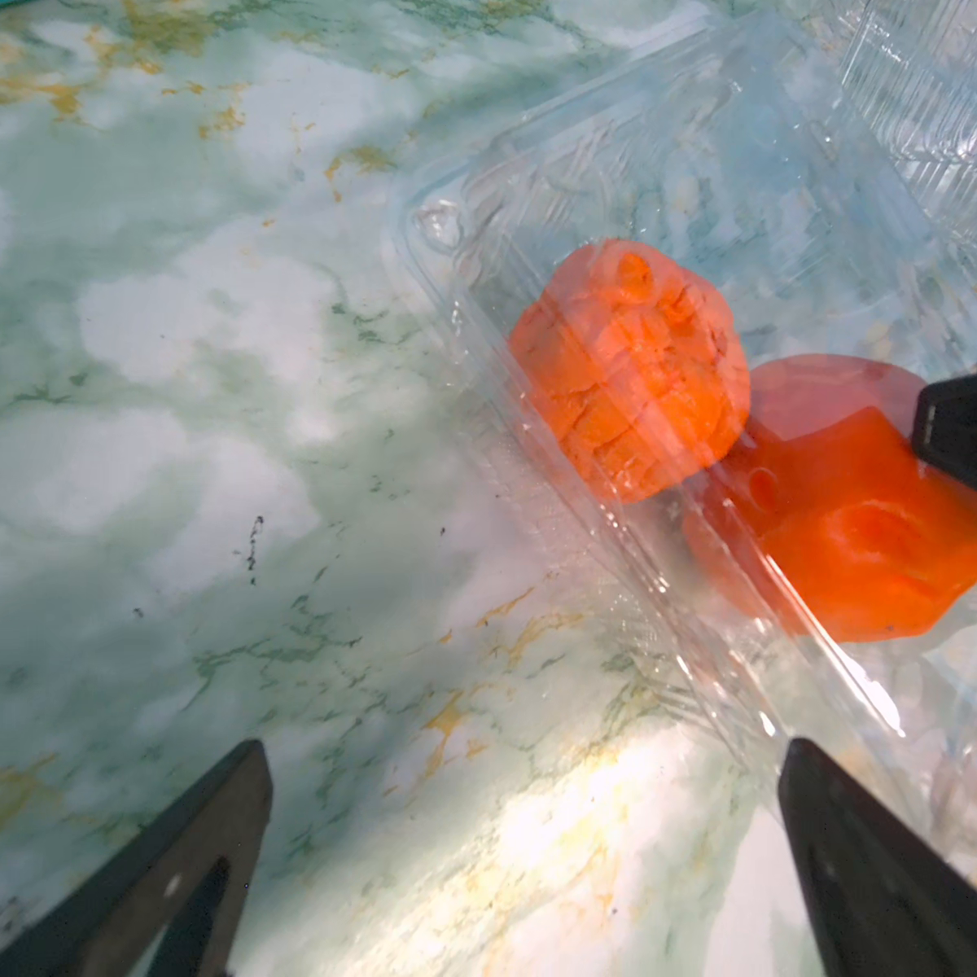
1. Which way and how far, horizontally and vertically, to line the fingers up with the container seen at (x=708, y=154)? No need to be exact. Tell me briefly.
About 0.08 metres to the right and 0.09 metres up.
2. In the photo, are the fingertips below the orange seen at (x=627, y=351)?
Yes.
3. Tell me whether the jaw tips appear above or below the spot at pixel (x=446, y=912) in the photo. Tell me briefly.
The jaw tips appear above the spot at pixel (x=446, y=912) in the photo.
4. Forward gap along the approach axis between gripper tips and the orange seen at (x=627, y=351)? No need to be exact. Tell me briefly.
Close to 0.06 metres.
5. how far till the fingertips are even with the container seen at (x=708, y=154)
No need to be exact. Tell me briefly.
Something like 0.20 metres.
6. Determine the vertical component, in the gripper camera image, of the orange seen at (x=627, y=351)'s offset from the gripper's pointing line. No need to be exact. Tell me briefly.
Should be 0.05 metres up.
